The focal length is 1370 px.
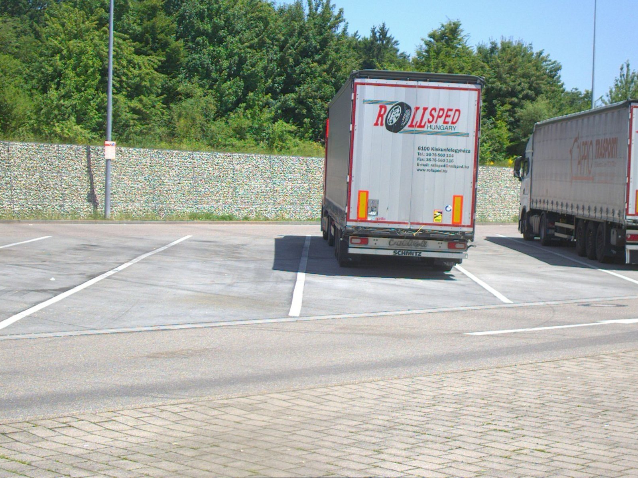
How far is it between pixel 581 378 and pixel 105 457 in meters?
5.09

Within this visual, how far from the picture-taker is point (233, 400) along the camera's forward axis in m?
9.51

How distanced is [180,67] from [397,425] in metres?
48.1

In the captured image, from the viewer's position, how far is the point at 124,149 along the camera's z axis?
4790 centimetres

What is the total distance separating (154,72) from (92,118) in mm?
3103

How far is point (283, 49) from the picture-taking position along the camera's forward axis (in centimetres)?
5896

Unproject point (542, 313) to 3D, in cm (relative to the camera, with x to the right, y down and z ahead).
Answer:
(334, 111, 2034)

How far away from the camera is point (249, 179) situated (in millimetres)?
53274

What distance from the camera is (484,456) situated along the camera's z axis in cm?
783

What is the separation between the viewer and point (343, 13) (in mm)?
61626

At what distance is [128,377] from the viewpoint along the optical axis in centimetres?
1171

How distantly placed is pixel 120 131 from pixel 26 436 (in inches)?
1765

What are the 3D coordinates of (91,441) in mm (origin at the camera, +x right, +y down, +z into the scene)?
(-1321, 1171, 7949)

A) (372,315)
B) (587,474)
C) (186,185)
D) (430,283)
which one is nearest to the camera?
(587,474)

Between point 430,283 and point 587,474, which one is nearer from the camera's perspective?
point 587,474

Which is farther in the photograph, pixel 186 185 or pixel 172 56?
pixel 172 56

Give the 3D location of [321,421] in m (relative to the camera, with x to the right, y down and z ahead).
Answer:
(0.02, 1.18, 8.86)

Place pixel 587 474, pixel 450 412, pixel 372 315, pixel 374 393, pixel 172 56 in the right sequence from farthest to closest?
pixel 172 56 > pixel 372 315 > pixel 374 393 > pixel 450 412 > pixel 587 474

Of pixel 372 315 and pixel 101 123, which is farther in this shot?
pixel 101 123

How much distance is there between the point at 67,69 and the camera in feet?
169

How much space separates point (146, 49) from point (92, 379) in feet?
140

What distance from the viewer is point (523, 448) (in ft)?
26.5

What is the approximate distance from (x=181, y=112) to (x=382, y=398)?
45.4 meters
